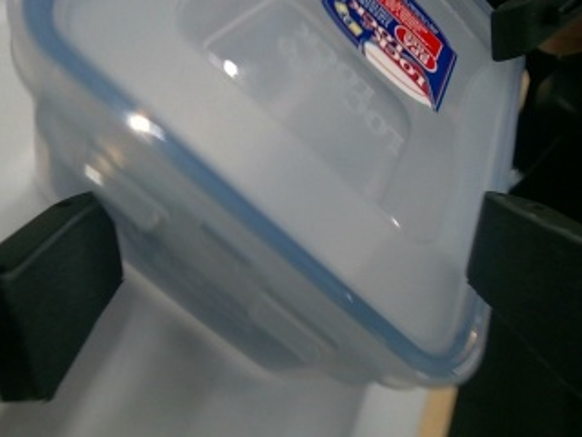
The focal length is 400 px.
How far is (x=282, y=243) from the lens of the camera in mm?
75

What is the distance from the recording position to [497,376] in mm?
204

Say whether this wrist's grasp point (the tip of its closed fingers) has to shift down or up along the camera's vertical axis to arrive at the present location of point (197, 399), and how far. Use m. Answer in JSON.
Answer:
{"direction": "down", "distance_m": 0.053}

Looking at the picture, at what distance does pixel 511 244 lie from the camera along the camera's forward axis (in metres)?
0.085

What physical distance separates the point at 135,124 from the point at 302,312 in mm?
48

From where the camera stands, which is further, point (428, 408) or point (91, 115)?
point (428, 408)

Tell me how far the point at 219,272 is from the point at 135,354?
0.052m

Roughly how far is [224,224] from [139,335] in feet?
0.213

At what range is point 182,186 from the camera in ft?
0.231

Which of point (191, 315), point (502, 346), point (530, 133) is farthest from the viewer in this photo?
point (530, 133)

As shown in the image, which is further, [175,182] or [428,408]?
[428,408]

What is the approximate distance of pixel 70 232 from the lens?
0.240 ft

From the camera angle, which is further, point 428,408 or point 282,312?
point 428,408

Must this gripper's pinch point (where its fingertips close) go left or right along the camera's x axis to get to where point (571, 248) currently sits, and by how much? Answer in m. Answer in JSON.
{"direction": "right", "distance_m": 0.047}

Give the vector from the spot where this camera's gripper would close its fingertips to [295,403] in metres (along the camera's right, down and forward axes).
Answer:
(-0.002, 0.061, 0.023)

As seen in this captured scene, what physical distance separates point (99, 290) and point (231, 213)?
0.122 feet

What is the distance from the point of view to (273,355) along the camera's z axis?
0.435 ft

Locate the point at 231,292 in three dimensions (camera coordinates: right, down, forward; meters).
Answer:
(-0.013, 0.016, 0.086)

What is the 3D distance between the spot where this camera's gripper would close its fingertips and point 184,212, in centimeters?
4.4

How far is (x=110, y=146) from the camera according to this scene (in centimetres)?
7.1

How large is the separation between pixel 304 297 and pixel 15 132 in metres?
0.109

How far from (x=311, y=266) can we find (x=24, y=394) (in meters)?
0.055

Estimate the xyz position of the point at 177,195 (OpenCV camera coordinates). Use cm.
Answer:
(-2.1, -0.4, 7.2)

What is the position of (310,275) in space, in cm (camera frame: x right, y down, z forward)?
(0.4, 1.1, 7.6)

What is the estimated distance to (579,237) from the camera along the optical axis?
7.2 centimetres

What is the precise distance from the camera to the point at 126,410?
0.351 feet

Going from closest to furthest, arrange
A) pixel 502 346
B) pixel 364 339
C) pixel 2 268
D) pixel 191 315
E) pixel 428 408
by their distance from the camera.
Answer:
pixel 2 268 → pixel 364 339 → pixel 191 315 → pixel 428 408 → pixel 502 346
